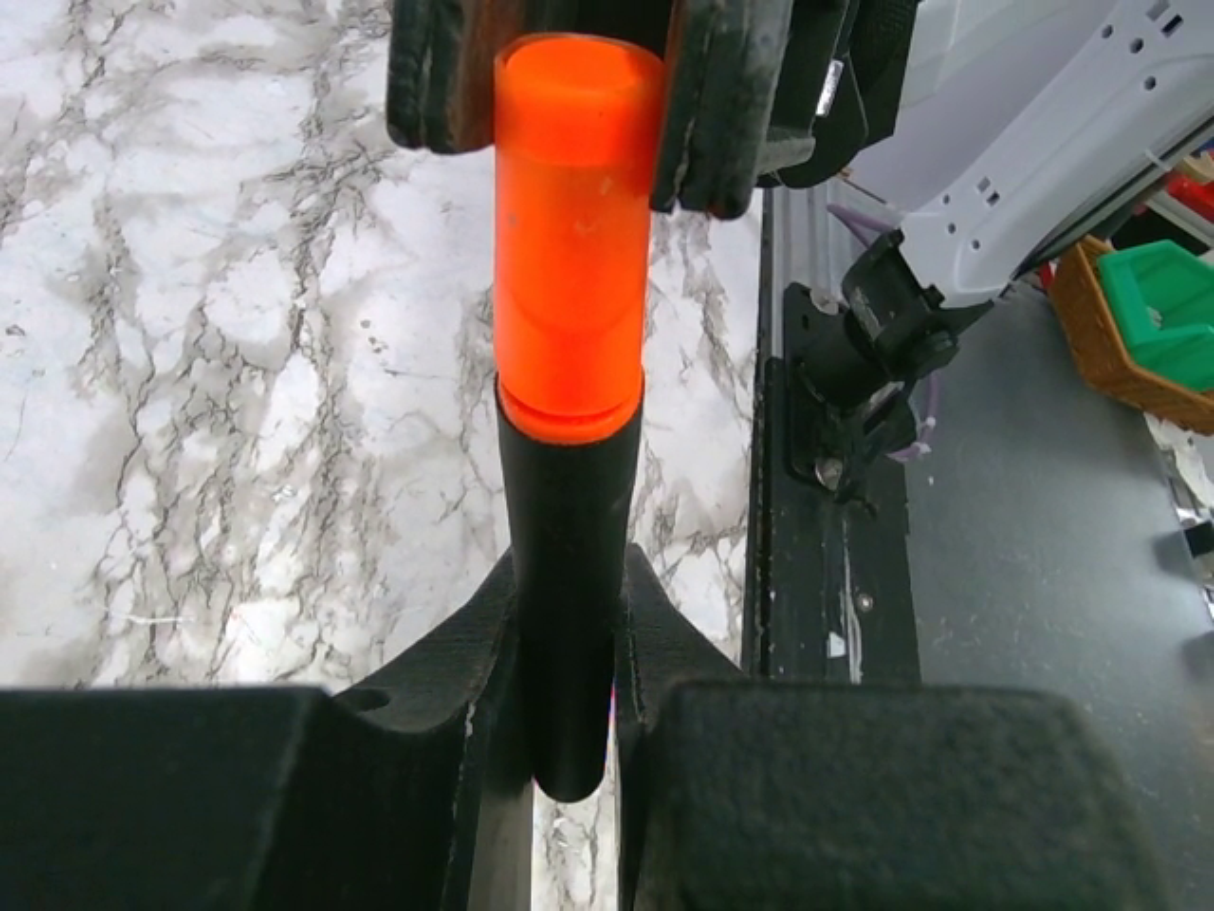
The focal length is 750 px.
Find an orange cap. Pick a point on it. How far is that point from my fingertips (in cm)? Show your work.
Where the fingertips would meet: at (579, 559), depth ≈ 14.9 cm
Orange cap: at (579, 95), depth ≈ 5.5 cm
Ahead = object depth - fingertip depth = 5.5 - 14.9 = -9.4 cm
Right of the fingertips ≈ 0.4 cm
Down from the fingertips ≈ -4.6 cm
Distance = sqrt(ahead^2 + right^2 + down^2) = sqrt((-9.4)^2 + 0.4^2 + (-4.6)^2) = 10.5 cm
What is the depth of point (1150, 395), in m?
0.797
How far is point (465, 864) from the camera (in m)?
0.066
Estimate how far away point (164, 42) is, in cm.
47.0
